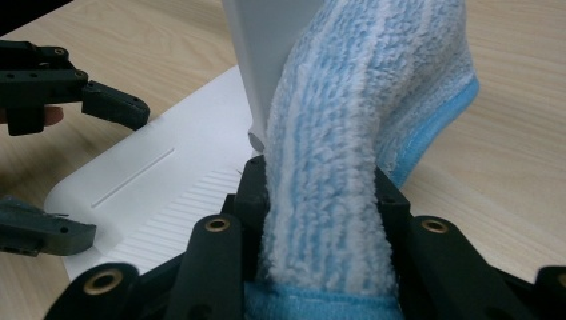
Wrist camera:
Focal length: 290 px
- the blue cloth @ 347,134–the point at 178,263 distance (centimeters): 5.2
- the point at 418,58–the point at 28,144 distance (centimeters): 27.9
- the point at 36,266–the point at 507,267 distance (centimeters): 24.3
